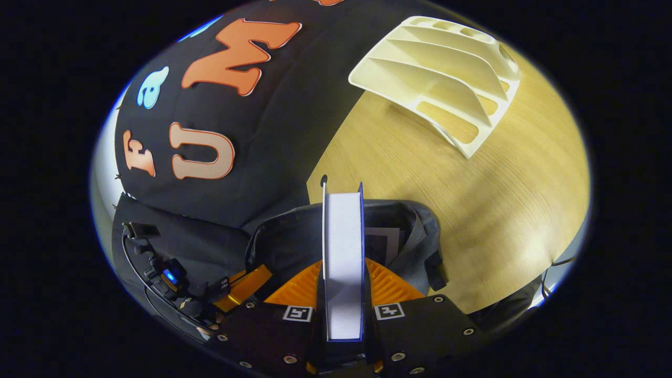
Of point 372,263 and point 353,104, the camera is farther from point 353,104.
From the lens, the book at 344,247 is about 13.2 centimetres away.
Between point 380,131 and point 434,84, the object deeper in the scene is point 380,131.
